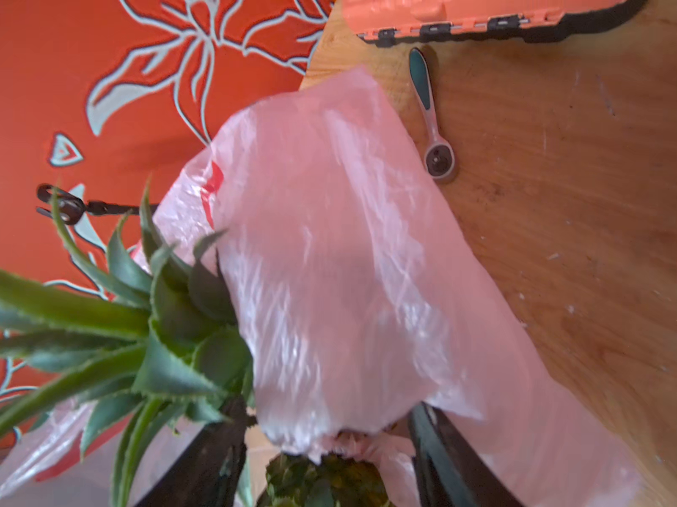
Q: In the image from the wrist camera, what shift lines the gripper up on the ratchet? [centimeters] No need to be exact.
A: 10 centimetres right, 6 centimetres up
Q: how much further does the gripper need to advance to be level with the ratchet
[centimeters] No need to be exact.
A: Approx. 22 centimetres
